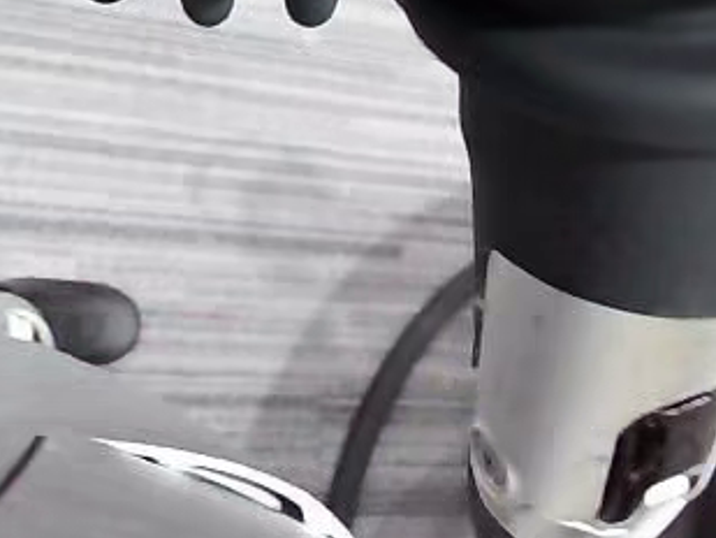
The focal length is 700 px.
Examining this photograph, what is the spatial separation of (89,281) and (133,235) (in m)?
0.05

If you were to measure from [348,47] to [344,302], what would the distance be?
0.23 meters

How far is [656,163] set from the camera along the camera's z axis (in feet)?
0.22

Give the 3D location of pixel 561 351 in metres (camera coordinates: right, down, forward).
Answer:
(0.023, 0.009, 0.087)

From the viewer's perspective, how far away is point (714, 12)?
57mm

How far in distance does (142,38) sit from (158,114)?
67 mm

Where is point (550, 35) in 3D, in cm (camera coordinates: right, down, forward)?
(1.7, -2.0, 6.2)

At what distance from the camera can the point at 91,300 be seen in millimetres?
514

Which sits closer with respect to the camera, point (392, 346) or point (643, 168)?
point (643, 168)

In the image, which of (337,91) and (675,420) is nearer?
(675,420)

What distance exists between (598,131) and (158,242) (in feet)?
1.69

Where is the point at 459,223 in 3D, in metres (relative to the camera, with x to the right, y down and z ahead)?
(0.093, -0.043, 0.661)

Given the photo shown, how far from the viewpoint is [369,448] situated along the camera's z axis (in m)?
0.59

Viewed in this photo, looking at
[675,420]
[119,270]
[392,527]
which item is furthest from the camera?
[392,527]

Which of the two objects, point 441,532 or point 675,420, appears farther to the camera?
point 441,532

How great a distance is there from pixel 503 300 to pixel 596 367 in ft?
0.04

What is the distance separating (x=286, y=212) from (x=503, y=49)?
21.08 inches

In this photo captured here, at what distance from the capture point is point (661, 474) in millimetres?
98

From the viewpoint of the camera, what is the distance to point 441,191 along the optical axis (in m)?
0.66

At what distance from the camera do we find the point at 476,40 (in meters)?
0.07

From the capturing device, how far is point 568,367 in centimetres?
8.8

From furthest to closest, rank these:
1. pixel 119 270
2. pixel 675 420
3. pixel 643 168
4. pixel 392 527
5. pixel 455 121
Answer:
pixel 455 121 > pixel 392 527 > pixel 119 270 > pixel 675 420 > pixel 643 168

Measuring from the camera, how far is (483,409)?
0.350 ft
